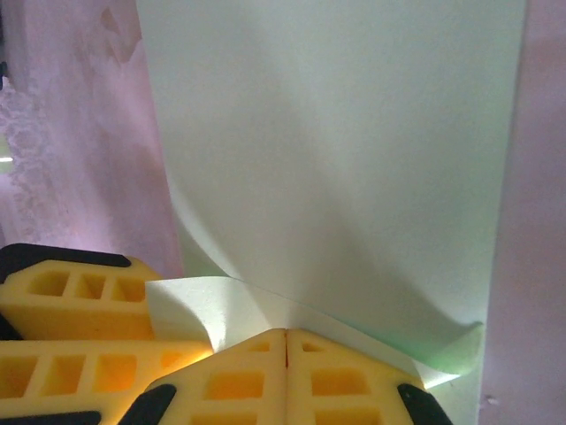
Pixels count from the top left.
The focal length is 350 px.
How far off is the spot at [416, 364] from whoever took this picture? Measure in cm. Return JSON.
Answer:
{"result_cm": 6.8}
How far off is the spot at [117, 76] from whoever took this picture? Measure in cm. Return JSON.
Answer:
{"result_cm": 13.1}
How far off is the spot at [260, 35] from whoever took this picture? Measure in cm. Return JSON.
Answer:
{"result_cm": 7.7}
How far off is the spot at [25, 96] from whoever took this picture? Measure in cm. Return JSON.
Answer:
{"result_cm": 23.7}
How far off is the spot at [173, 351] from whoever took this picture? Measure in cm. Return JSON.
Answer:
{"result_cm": 10.1}
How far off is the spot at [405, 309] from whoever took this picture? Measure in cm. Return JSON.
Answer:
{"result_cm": 6.7}
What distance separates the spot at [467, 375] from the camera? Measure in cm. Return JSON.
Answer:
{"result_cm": 6.2}
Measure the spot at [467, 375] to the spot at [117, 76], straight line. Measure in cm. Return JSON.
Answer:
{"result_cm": 14.4}
